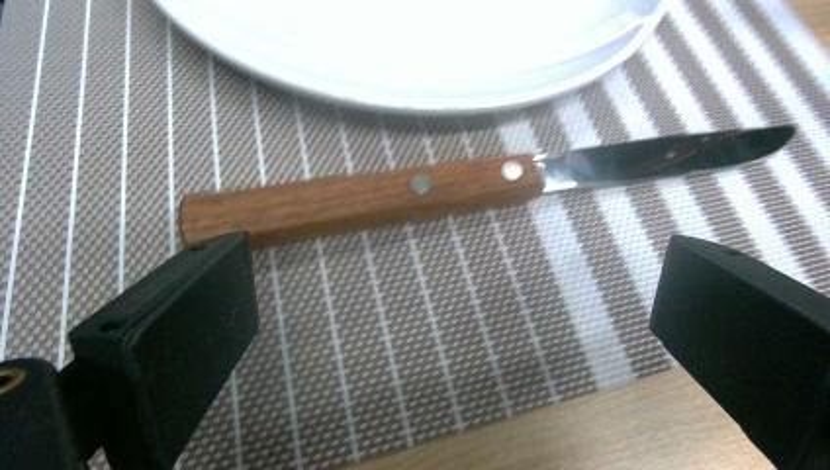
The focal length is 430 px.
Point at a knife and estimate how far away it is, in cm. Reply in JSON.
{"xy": [286, 212], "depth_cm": 10.7}
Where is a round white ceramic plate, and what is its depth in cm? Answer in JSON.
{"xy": [425, 55], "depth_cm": 14.6}
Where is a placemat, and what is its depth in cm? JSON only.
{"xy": [457, 320], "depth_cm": 11.2}
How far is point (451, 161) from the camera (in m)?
0.119
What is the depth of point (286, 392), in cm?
10.0
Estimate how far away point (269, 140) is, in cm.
12.9
